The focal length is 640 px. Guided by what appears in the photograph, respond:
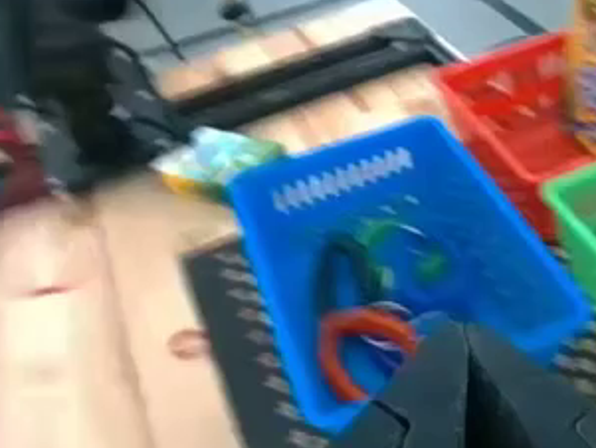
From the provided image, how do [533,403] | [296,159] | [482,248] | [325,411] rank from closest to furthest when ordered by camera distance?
[533,403] < [325,411] < [482,248] < [296,159]

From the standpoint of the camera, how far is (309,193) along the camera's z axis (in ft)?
1.114

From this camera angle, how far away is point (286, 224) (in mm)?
344

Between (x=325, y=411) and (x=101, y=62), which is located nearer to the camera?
(x=325, y=411)

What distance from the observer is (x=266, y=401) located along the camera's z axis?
0.979 feet

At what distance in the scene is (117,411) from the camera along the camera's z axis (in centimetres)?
48.2

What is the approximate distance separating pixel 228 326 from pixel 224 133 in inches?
14.03

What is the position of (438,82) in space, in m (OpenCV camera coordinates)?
(0.080, -0.080, 0.358)

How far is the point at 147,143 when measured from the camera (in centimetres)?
68.7

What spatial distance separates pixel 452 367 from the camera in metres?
0.083

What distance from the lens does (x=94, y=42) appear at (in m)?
0.595

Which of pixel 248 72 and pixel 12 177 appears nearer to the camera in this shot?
pixel 12 177

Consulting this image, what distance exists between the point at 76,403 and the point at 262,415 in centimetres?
25.2

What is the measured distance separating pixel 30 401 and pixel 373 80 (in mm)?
464

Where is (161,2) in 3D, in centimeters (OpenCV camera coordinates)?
(-60.8, -101.3, 311.7)

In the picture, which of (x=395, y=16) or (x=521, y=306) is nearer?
(x=521, y=306)

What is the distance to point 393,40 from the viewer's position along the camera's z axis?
752 mm

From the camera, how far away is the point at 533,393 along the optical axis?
7.4 centimetres

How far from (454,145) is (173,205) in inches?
15.09

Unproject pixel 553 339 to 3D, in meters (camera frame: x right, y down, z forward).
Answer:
(0.092, 0.042, 0.221)

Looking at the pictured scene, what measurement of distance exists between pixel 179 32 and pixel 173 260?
2.465 meters

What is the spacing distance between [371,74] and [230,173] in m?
0.220

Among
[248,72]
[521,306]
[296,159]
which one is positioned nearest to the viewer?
[521,306]
